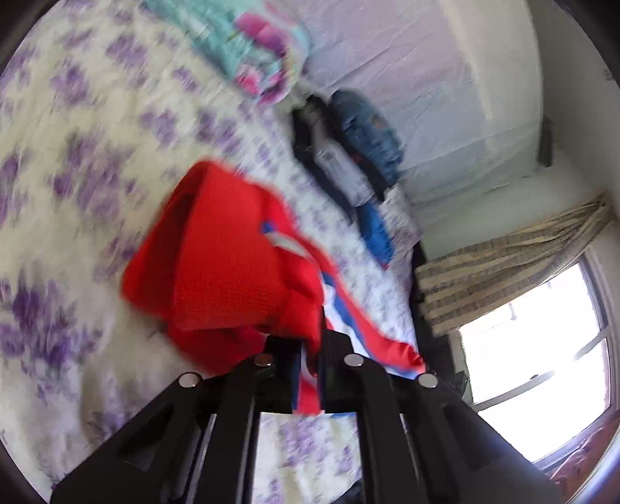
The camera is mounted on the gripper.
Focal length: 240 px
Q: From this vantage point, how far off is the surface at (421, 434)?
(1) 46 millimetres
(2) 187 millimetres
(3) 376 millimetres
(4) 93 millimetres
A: (1) 46 millimetres
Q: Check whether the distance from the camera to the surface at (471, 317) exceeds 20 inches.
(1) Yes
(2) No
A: (1) Yes
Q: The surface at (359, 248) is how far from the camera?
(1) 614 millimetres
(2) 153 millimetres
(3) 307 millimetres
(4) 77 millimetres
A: (1) 614 millimetres
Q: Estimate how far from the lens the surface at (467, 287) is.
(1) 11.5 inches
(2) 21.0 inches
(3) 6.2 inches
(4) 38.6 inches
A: (4) 38.6 inches
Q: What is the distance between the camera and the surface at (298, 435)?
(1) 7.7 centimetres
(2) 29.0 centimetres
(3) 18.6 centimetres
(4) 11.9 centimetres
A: (3) 18.6 centimetres
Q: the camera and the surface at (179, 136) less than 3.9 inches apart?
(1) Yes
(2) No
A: (2) No
